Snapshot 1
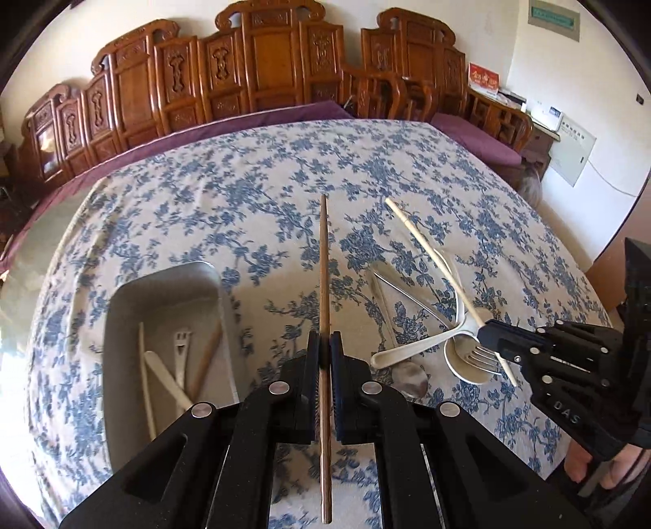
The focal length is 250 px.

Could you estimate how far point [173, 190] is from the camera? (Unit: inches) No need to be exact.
14 in
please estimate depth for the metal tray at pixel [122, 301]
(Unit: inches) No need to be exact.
7 in
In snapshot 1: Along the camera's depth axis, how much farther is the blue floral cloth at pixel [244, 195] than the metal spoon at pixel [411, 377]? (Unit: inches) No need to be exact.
6 in
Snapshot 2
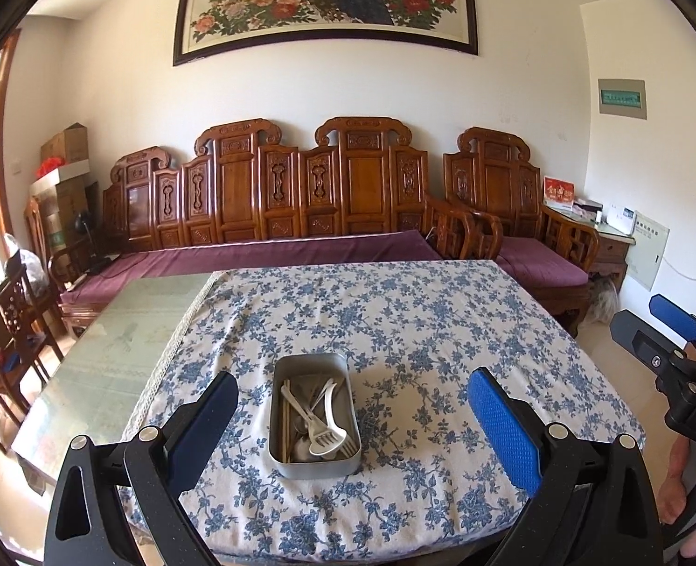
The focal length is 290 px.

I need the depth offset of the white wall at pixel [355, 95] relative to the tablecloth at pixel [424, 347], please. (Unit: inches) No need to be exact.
30 in
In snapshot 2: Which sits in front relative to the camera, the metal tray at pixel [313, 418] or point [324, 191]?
the metal tray at pixel [313, 418]
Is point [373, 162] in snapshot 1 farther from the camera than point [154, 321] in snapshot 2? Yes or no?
no
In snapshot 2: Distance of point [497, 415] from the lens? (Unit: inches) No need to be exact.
3 in
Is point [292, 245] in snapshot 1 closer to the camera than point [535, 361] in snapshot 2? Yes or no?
yes
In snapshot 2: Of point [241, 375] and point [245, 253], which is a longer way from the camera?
point [245, 253]
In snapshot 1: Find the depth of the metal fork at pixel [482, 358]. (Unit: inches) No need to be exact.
8 in
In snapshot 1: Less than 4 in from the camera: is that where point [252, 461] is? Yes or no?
yes
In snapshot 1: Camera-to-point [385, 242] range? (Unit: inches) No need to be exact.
12 in
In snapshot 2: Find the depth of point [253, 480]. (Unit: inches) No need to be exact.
13 in
